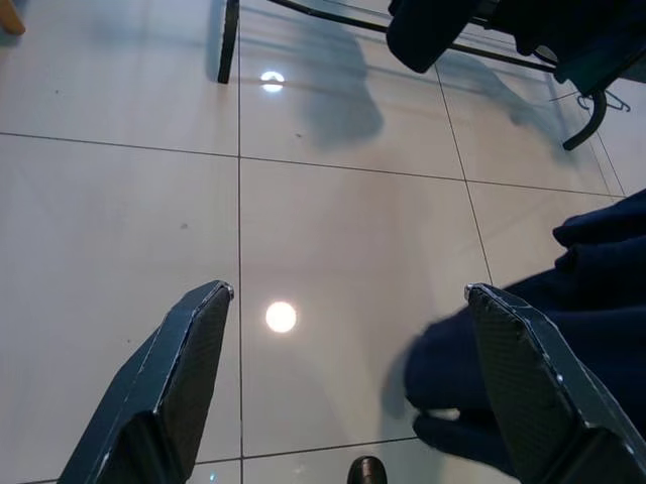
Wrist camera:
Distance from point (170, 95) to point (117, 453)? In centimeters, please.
92.8 centimeters.

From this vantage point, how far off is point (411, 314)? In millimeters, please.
818 millimeters.

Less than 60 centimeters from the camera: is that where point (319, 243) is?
No.

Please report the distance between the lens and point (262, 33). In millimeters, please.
1028 millimeters.

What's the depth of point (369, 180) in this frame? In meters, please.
0.918 meters.

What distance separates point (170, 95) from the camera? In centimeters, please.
87.2 centimeters.

